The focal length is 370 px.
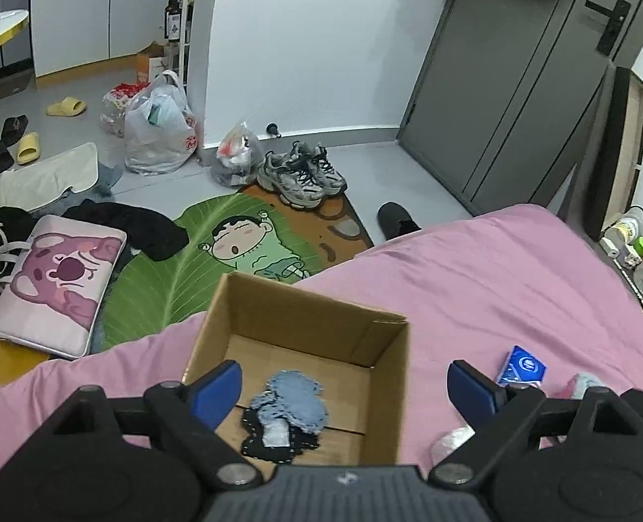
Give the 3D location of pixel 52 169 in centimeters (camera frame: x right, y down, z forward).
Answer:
(-99.1, -34.4, 106.5)

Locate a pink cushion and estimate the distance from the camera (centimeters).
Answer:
(56, 284), 69.4 centimeters

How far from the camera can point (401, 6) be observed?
110.0cm

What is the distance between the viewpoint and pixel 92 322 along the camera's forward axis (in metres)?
0.705

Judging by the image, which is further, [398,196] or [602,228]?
[398,196]

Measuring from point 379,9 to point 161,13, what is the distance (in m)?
1.334

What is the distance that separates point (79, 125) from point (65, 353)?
3.761ft

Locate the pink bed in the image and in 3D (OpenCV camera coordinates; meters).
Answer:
(498,284), at (0.232, 0.029, 0.447)

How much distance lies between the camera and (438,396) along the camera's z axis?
337mm

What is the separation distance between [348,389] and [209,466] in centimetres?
27.7

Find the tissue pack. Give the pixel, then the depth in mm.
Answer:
(521,365), 353 mm

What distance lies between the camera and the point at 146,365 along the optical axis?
0.298 metres

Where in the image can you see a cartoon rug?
(230, 254)

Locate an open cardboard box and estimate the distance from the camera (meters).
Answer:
(380, 373), 0.306 meters

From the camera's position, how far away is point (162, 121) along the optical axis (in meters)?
1.004

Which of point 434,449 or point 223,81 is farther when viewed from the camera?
point 223,81

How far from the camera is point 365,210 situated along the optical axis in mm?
1241

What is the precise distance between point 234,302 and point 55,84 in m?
2.153

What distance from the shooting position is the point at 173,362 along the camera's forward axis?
0.305 meters

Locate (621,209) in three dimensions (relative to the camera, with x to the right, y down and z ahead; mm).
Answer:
(863, -163, 807)

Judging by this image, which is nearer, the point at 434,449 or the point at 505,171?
the point at 434,449

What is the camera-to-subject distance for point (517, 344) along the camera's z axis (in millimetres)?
391
